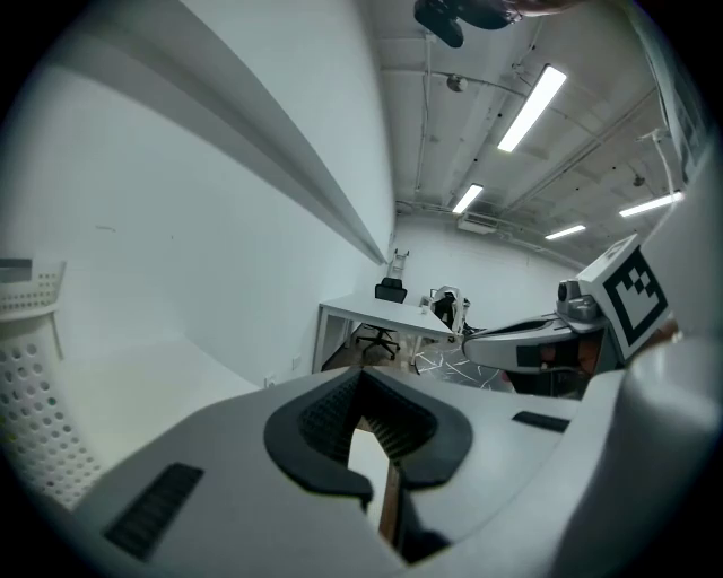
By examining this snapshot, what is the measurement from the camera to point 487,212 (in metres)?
3.823

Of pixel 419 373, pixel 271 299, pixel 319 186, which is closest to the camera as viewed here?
pixel 419 373

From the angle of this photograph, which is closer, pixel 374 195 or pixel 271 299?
pixel 271 299

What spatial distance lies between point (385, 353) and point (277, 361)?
1.710m

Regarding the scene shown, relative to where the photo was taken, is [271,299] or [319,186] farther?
[319,186]

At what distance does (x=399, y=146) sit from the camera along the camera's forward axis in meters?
2.193

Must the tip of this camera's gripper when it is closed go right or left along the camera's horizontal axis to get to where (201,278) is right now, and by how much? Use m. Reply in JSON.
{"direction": "left", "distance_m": 0.479}

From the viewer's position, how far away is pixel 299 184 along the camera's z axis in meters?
0.750

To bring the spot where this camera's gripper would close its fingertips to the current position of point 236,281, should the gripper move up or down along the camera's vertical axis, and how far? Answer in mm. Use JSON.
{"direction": "up", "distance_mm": 64}

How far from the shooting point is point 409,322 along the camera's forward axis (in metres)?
1.195

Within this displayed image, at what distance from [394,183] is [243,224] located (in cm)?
360.1

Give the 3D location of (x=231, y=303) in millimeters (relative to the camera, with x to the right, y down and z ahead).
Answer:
(-462, 66, 523)

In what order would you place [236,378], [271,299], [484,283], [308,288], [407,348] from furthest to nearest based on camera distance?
1. [484,283]
2. [407,348]
3. [308,288]
4. [271,299]
5. [236,378]

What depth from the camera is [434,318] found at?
1.466 metres

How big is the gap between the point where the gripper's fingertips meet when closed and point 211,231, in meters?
0.578

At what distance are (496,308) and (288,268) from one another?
5.522 m

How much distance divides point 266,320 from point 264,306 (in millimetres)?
70

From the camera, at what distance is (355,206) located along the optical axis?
1159mm

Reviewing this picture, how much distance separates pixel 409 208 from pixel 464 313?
3061mm

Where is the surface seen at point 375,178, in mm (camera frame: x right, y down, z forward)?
(164, -1107, 1602)

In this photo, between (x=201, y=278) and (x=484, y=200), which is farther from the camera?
(x=484, y=200)

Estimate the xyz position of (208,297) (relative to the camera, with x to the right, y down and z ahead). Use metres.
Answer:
(-0.477, 0.040, 0.430)

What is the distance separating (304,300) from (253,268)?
18.92 inches

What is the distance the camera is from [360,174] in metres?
1.147

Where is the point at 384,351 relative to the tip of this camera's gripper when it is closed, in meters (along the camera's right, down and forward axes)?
(0.343, 0.901, 2.196)

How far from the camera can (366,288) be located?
3.056 metres

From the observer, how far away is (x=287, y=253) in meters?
0.799
